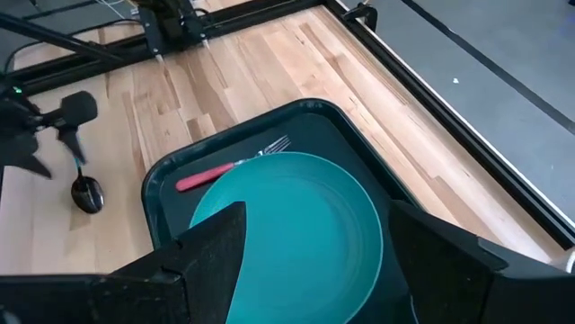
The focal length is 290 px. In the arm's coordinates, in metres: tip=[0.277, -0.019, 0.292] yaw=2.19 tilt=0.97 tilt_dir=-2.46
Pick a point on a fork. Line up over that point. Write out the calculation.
Fork: at (186, 184)
Spot straight below the gripper: (321, 317)
Error right in the picture ≈ -0.207 m
Error up in the picture ≈ 0.188 m
Picture right, in the arm's axes = (cos(yaw), sin(yaw)) = (cos(2.19), sin(2.19)) = (-0.580, 0.814)
Picture up, in the arm's axes = (-sin(yaw), cos(yaw)) = (-0.814, -0.580)
Move = error right × picture right + error up × picture up = -0.207 × (-0.580, 0.814) + 0.188 × (-0.814, -0.580) = (-0.033, -0.278) m
New position = tip + move = (0.277, -0.019) + (-0.033, -0.278) = (0.244, -0.297) m
Length of the move = √((-0.033)² + (-0.278)²) = 0.280 m
Lined up to begin with (within 0.02 m)? 0.280 ≥ 0.02, so no
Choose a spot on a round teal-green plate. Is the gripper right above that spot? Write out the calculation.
Round teal-green plate: at (314, 251)
Spot straight below the gripper: (321, 317)
Error right in the picture ≈ -0.005 m
Error up in the picture ≈ 0.077 m
Picture right, in the arm's axes = (cos(yaw), sin(yaw)) = (cos(2.19), sin(2.19)) = (-0.580, 0.814)
Picture up, in the arm's axes = (-sin(yaw), cos(yaw)) = (-0.814, -0.580)
Move = error right × picture right + error up × picture up = -0.005 × (-0.580, 0.814) + 0.077 × (-0.814, -0.580) = (-0.060, -0.049) m
New position = tip + move = (0.277, -0.019) + (-0.060, -0.049) = (0.217, -0.068) m
Length of the move = √((-0.060)² + (-0.049)²) = 0.077 m
Lined up (within 0.02 m)? 0.077 ≥ 0.02, so no
